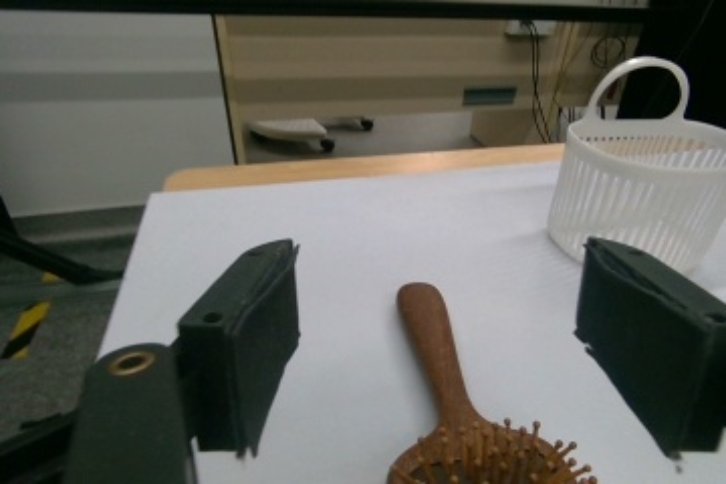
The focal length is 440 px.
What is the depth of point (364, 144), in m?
2.055
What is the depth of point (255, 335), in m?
0.075
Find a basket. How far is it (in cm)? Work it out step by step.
Location: (656, 186)
Edges: (568, 127), (723, 221)
Size in the image = √((723 - 568)² + (221 - 127)²) = 181 px
True size ≈ 12.8 cm
Distance = focal length × true size / size in the image = 440 × 12.8 / 181 = 31.1 cm
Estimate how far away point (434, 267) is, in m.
0.330
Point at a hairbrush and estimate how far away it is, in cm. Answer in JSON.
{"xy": [448, 386], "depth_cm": 22.2}
